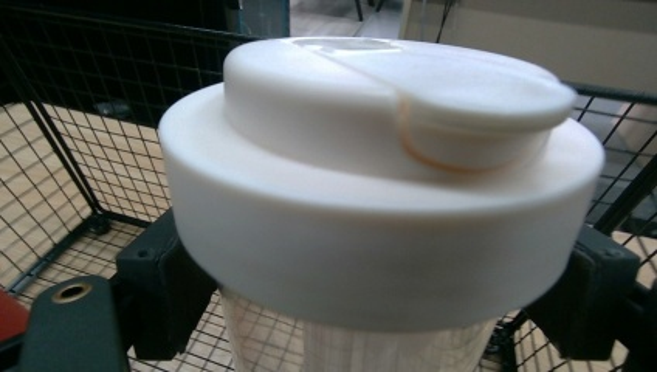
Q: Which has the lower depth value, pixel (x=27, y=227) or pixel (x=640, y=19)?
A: Pixel (x=27, y=227).
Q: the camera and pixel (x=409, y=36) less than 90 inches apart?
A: Yes.
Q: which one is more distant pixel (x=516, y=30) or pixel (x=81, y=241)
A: Pixel (x=516, y=30).
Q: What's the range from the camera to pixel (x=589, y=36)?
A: About 44.1 inches.
